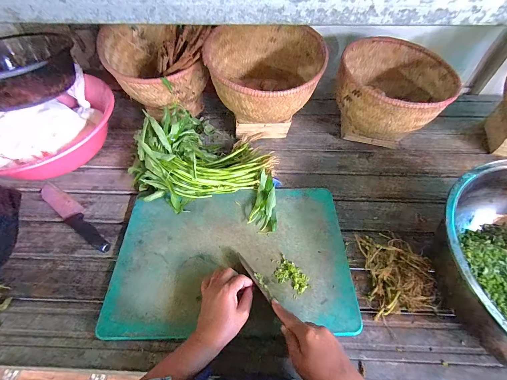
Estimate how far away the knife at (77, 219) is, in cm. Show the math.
Edges: (44, 185), (109, 250)
True size parallel to the image plane ≈ 20.4 cm
Size in the image = sqrt((109 - 44)^2 + (250 - 185)^2) = 92 px
Focal length ≈ 250 px
Depth = focal length * true size / size in the image = 250 * 20.4 / 92 = 55.4 cm
